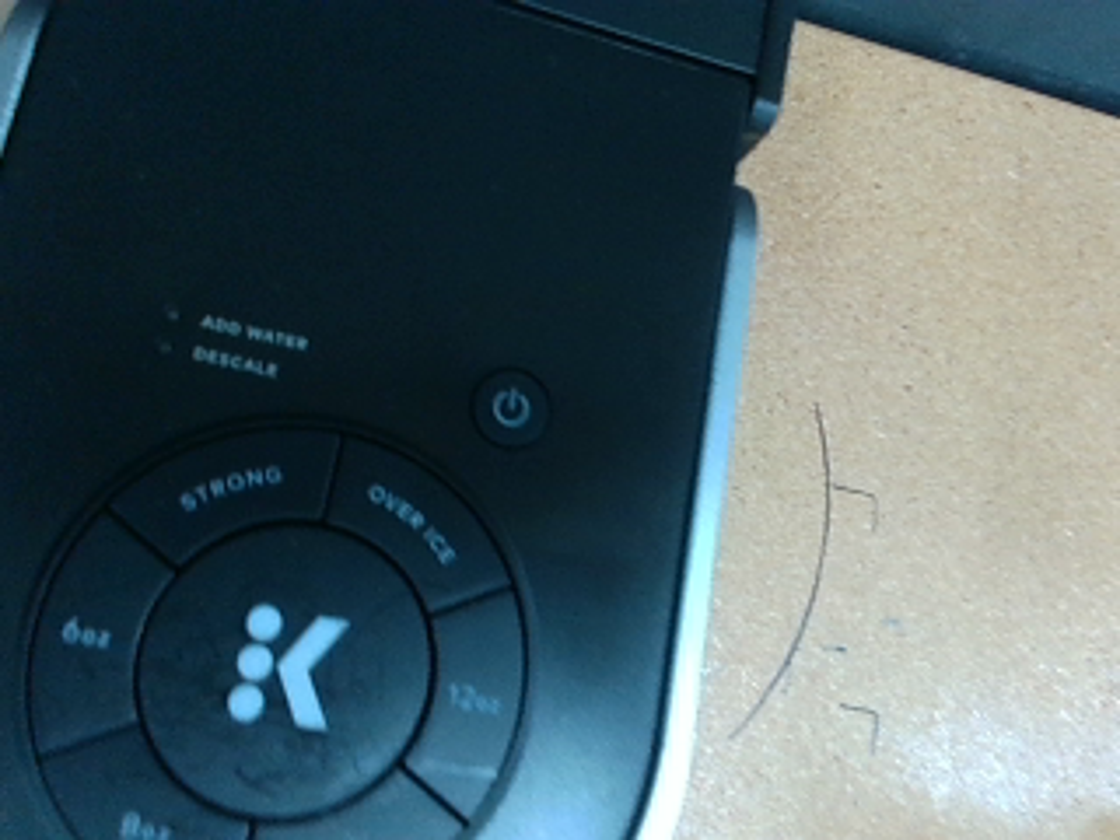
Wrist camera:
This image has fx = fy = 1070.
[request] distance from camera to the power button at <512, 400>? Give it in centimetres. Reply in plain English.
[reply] Seen from the camera, the power button at <512, 400> lies at a depth of 16.2 cm.
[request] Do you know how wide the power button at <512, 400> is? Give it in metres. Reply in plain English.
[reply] The power button at <512, 400> has a width of 0.011 m.
